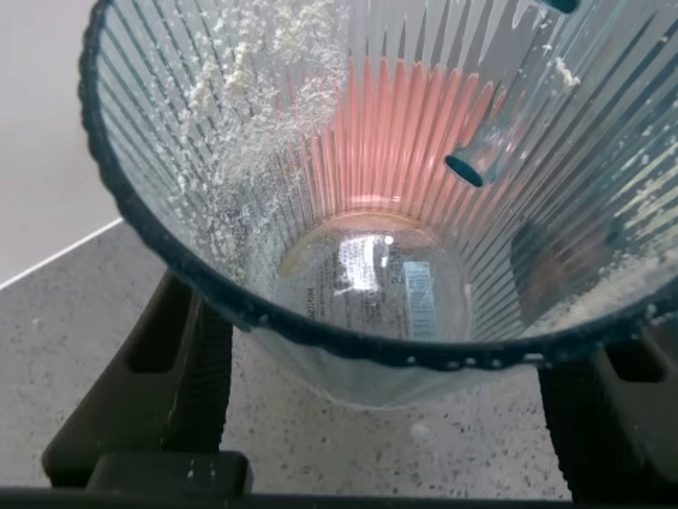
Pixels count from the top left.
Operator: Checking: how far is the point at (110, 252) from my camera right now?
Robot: 408 mm
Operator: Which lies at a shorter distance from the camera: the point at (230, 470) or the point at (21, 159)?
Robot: the point at (230, 470)
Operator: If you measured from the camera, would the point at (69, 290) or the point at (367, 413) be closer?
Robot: the point at (367, 413)
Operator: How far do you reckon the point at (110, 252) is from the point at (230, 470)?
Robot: 394 mm
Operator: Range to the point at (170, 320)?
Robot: 91 mm
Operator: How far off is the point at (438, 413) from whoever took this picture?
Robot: 266 mm
